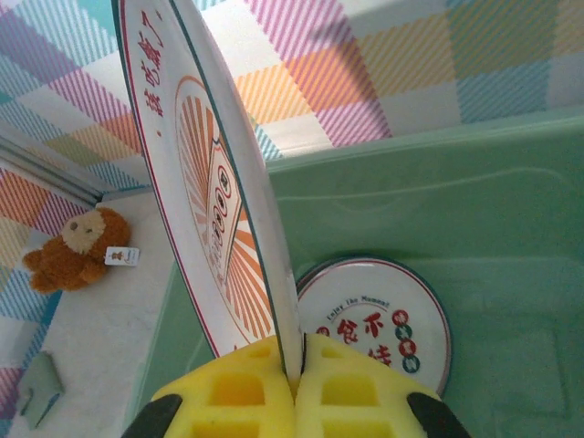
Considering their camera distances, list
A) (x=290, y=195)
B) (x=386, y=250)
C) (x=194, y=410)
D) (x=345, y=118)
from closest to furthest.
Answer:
(x=194, y=410) < (x=290, y=195) < (x=386, y=250) < (x=345, y=118)

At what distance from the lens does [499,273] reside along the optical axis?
14.33 inches

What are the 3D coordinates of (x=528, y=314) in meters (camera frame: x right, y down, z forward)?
(0.229, 0.089, 0.337)

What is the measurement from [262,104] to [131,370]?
437mm

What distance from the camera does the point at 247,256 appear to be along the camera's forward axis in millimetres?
135

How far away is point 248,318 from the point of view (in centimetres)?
15.6

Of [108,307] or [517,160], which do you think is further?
[108,307]

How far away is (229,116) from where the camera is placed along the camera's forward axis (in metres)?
0.07

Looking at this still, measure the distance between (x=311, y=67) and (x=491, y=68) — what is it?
19.3cm

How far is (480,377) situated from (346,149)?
0.25 m

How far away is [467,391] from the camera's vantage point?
33.4cm

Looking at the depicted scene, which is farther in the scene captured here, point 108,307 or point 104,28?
point 108,307

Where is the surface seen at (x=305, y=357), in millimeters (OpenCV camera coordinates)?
(4, 30, 77)

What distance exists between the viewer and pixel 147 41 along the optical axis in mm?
139

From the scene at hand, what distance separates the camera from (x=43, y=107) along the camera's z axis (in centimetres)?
56.2

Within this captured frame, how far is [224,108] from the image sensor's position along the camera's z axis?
0.220 ft

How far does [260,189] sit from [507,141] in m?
0.22

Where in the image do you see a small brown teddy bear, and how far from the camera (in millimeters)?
(78, 247), 620 millimeters
